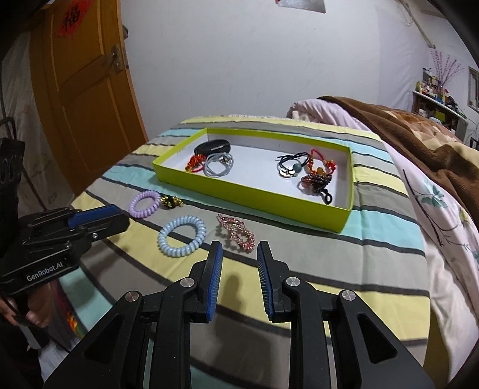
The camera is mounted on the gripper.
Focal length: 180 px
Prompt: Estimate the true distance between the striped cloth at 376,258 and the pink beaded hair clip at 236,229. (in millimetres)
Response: 149 mm

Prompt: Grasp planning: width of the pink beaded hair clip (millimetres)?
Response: 18 mm

